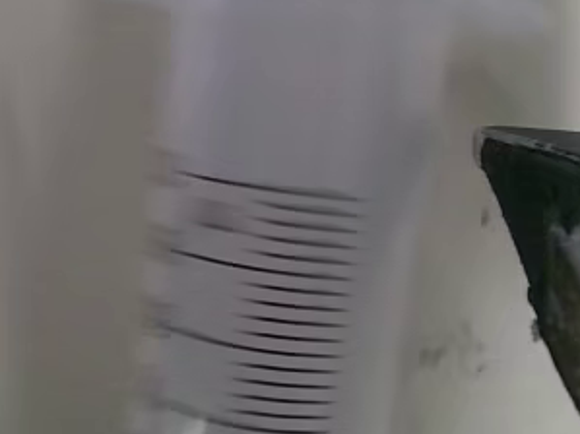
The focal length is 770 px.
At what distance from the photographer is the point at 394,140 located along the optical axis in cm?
9.9

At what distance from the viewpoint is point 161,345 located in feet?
0.321

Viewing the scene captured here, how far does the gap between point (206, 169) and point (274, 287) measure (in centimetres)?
1.6

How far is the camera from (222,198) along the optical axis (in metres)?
0.093

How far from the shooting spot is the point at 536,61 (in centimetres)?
10.8

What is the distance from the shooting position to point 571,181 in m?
0.082

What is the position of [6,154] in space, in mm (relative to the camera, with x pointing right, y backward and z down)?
(-46, -121, -10)

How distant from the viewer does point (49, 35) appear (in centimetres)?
11.9

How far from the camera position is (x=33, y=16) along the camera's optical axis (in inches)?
4.67

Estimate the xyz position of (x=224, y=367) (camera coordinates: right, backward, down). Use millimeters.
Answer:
(-8, -96, 18)

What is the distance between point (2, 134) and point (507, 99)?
0.077m

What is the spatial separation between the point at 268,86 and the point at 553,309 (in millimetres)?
39

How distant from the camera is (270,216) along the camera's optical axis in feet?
0.304

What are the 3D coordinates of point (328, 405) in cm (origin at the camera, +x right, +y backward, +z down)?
(0.4, -9.6, 2.3)

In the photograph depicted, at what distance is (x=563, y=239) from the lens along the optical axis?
0.085 m

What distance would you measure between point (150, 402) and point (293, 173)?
0.117ft
